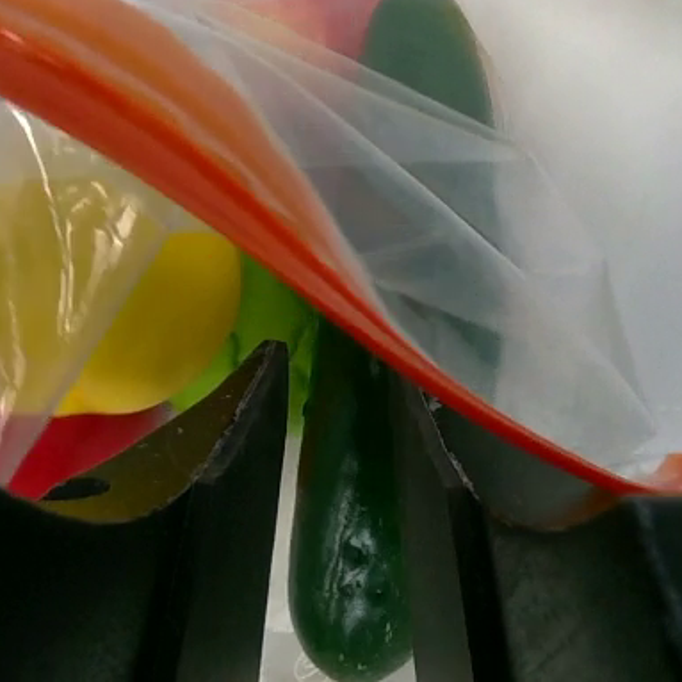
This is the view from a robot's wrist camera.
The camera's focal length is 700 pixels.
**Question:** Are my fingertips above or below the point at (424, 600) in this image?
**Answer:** Above

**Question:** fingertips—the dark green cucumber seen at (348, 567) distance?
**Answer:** Approx. 42 millimeters

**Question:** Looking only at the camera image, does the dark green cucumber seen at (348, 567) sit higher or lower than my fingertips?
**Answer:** Lower

